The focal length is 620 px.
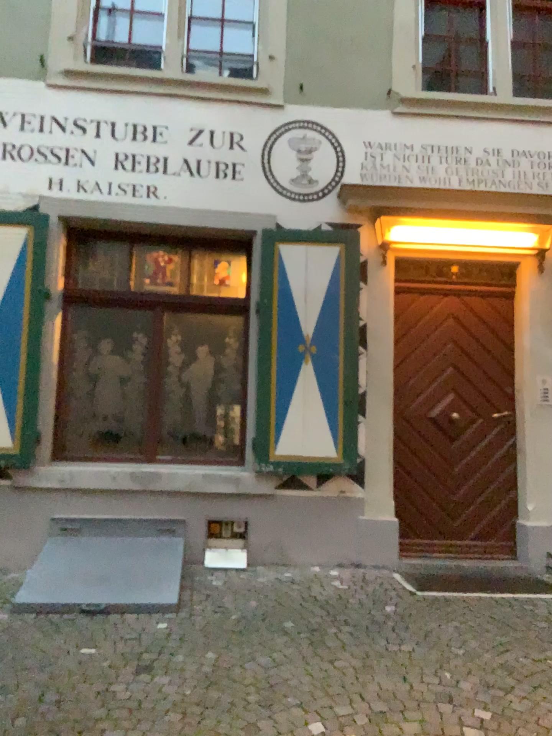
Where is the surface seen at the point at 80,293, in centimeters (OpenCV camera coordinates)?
(-156, -54, 494)

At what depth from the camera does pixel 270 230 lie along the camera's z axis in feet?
16.1

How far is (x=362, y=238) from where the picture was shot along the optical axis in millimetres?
4938

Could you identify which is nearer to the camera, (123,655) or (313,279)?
(123,655)

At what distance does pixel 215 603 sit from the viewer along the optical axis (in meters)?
3.72

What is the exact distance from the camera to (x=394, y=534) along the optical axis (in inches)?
185

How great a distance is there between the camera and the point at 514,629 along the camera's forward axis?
337 cm

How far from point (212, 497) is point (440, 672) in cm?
222

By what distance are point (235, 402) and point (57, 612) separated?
203cm

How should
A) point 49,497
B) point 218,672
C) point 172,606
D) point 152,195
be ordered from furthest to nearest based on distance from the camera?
point 152,195 → point 49,497 → point 172,606 → point 218,672

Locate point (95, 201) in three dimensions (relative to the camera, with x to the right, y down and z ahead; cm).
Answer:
(-140, -124, 480)

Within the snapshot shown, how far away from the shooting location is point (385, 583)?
13.4 ft

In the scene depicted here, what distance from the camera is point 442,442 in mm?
4961

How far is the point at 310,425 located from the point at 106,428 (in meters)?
1.61

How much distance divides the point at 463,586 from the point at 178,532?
2040 millimetres

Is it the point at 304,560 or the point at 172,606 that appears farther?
the point at 304,560

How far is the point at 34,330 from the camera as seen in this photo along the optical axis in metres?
4.71

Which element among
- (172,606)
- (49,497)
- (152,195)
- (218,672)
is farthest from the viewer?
(152,195)

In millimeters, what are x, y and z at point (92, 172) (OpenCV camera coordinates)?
(-1463, -1500, 4926)

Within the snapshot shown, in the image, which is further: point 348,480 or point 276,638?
point 348,480

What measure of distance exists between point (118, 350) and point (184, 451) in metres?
0.97

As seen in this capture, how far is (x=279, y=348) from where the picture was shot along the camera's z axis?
15.5 ft

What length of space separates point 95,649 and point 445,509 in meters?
2.90
